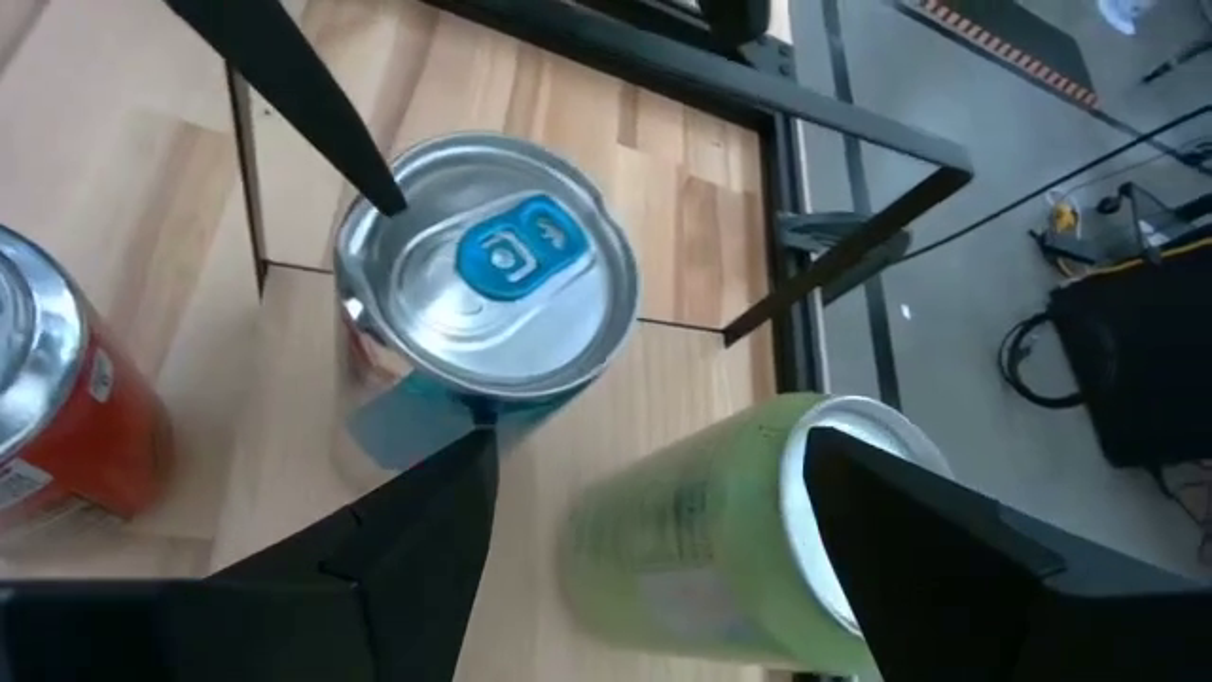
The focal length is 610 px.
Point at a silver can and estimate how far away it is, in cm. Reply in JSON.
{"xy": [489, 281], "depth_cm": 10.7}
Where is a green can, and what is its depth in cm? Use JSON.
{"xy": [695, 571], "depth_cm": 14.5}
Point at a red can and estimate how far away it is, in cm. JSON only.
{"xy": [86, 432], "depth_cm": 14.3}
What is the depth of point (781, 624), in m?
0.124
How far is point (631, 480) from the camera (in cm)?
19.5
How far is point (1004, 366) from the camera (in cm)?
186.5
